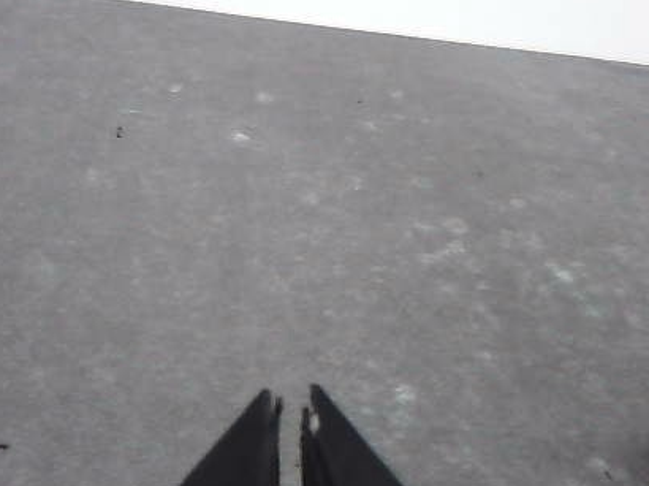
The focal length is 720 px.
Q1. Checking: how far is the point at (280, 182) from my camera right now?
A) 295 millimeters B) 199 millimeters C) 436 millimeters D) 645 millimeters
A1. C) 436 millimeters

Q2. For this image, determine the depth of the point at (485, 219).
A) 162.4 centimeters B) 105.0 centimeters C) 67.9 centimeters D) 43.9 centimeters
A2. D) 43.9 centimeters

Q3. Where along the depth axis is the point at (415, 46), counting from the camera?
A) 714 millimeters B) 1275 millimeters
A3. A) 714 millimeters

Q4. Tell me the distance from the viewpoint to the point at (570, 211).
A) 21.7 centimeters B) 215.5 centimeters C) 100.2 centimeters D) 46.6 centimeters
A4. D) 46.6 centimeters

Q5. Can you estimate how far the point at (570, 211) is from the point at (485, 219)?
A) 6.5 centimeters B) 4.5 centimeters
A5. A) 6.5 centimeters

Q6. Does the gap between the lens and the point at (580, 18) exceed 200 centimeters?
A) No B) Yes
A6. A) No

